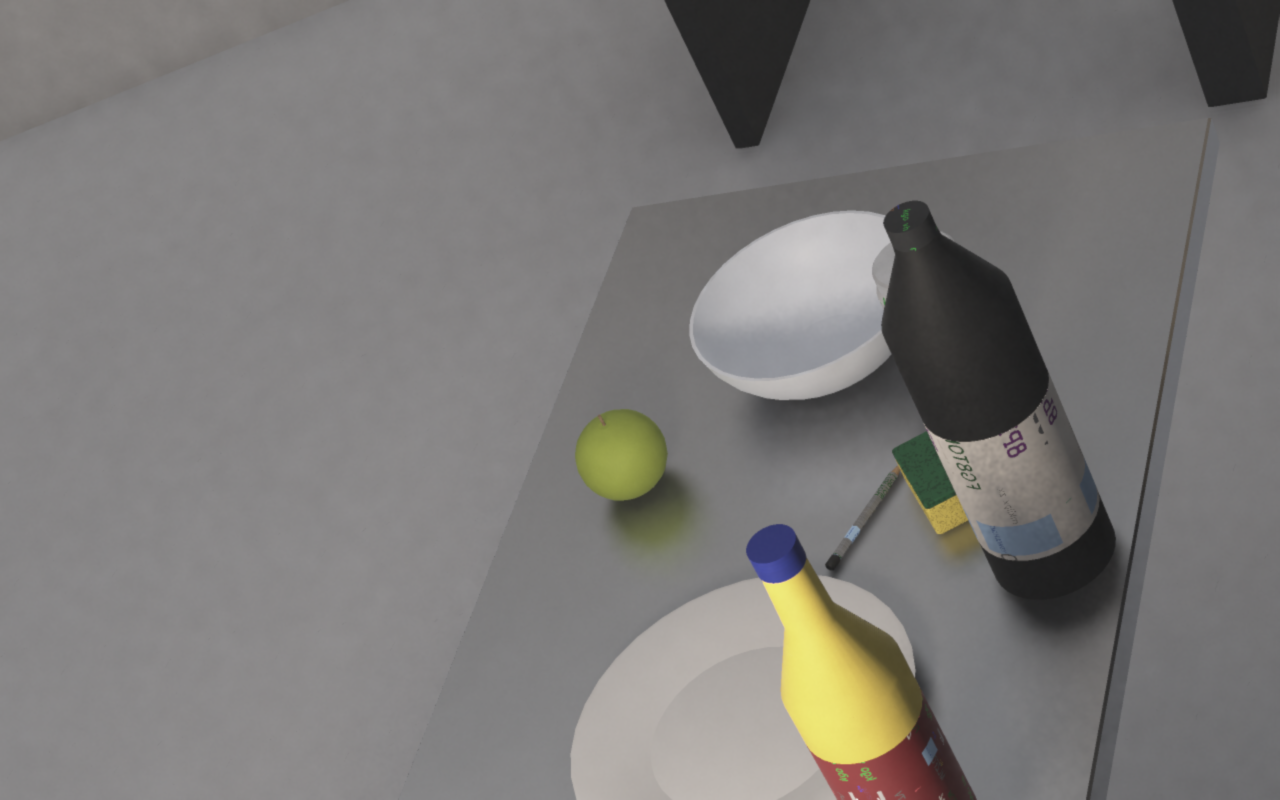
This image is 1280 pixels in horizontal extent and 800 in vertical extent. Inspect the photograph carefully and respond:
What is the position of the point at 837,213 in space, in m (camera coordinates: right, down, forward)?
(0.157, -0.148, 2.093)

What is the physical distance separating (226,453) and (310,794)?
26.52 inches

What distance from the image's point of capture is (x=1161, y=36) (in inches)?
127.95

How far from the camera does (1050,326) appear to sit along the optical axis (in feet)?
6.527

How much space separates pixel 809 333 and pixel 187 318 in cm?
177.2

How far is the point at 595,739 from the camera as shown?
6.033 feet

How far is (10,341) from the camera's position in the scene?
3.841 m

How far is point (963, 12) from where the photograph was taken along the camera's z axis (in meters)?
3.465

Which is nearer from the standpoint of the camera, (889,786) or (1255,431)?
(889,786)

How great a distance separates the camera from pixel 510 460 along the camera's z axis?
3.156 m

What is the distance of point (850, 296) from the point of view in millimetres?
2100

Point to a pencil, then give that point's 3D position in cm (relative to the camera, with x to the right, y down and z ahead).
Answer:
(862, 519), at (16.1, 8.7, 190.8)

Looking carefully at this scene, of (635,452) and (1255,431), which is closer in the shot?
(635,452)

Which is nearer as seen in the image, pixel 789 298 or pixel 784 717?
pixel 784 717

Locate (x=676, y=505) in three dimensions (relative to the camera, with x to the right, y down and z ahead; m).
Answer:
(0.028, 0.081, 2.013)

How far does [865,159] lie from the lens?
10.868ft

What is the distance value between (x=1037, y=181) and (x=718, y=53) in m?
1.263

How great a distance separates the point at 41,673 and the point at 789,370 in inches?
58.18
